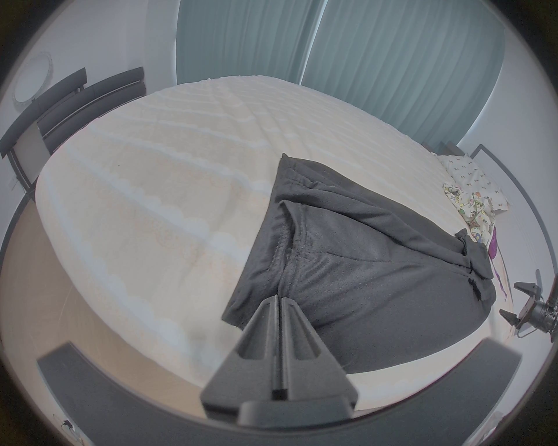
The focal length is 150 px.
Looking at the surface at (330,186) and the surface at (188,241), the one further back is the surface at (330,186).
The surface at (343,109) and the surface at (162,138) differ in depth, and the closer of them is the surface at (162,138).
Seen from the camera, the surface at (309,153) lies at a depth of 229 mm.
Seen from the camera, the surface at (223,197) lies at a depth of 141 mm.
